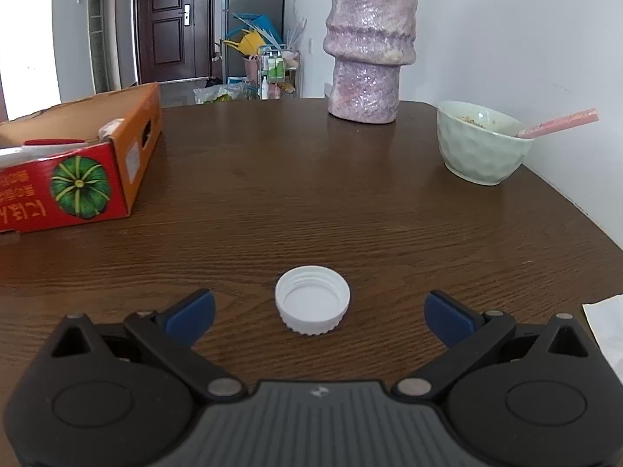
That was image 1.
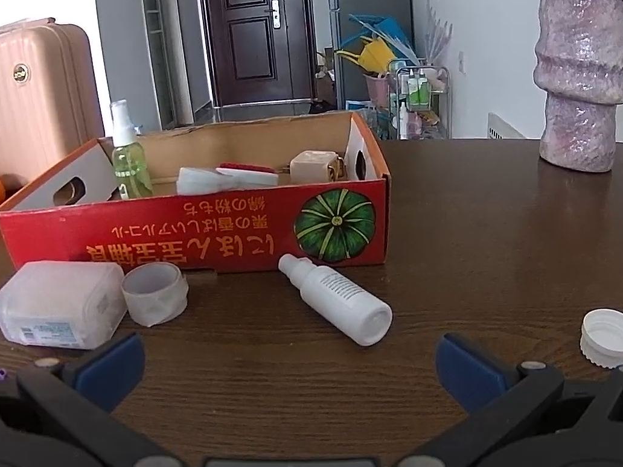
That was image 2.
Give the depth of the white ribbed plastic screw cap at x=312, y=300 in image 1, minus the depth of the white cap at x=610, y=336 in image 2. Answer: -4.4 centimeters
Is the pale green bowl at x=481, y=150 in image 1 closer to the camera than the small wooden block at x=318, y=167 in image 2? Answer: yes
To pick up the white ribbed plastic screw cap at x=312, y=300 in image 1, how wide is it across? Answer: around 4.0 centimeters
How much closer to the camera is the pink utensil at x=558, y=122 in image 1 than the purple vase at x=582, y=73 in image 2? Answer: 17.3 centimeters
